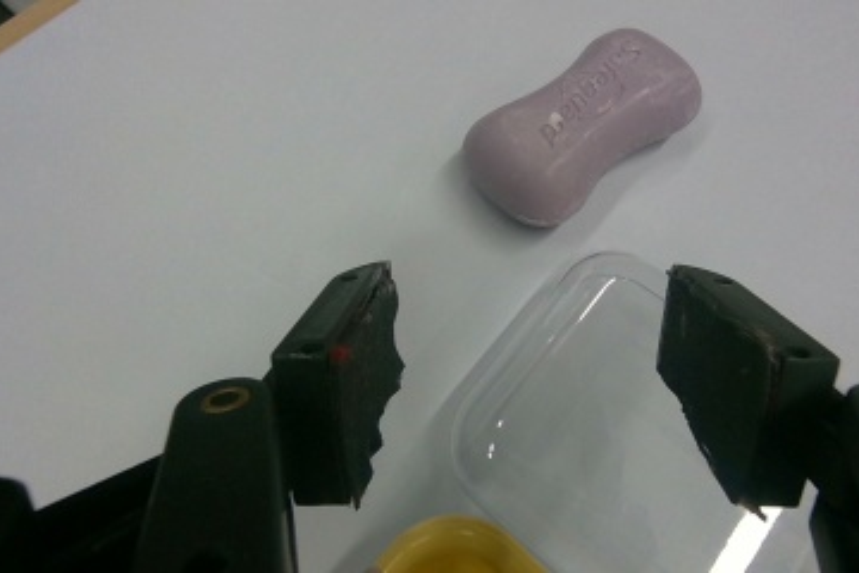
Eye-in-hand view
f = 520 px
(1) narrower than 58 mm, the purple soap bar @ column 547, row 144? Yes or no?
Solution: Yes
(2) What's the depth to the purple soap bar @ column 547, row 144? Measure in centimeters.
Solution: 18.0 cm
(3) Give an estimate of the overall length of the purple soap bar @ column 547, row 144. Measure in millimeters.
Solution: 90 mm
